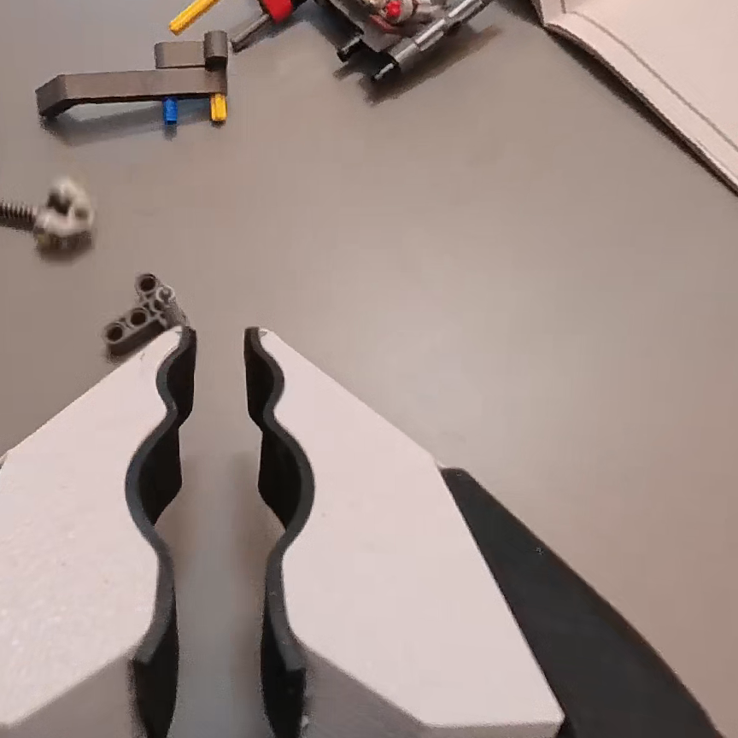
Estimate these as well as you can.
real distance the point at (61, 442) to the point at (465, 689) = 6 centimeters
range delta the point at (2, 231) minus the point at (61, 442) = 11 centimeters
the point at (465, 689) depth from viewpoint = 7 centimeters
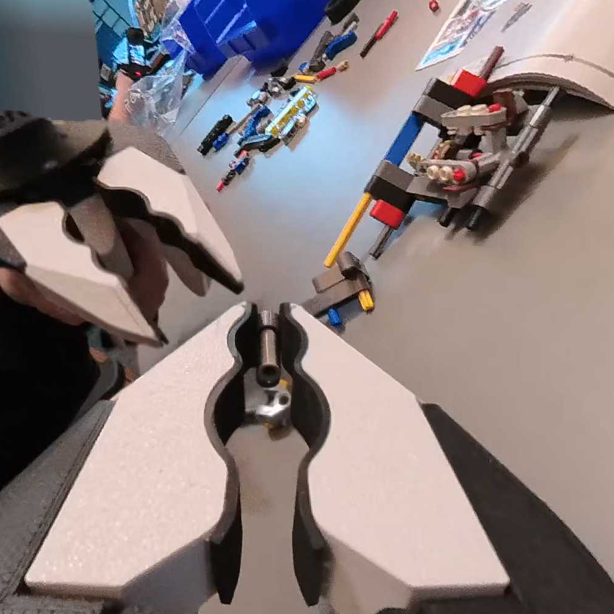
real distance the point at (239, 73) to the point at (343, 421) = 78 centimeters
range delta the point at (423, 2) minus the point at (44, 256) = 22 centimeters
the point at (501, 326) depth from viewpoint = 17 centimeters
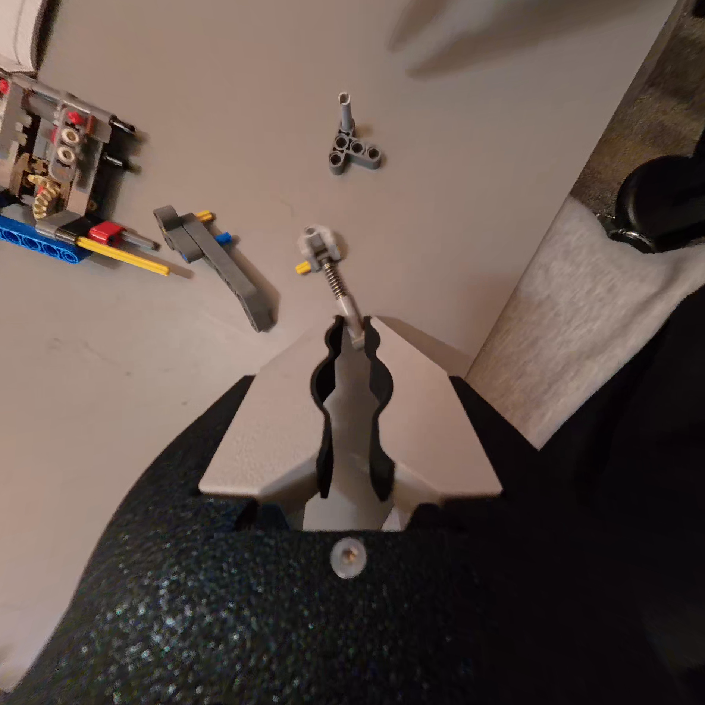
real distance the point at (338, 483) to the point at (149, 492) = 11 centimeters
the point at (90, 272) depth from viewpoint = 16 centimeters
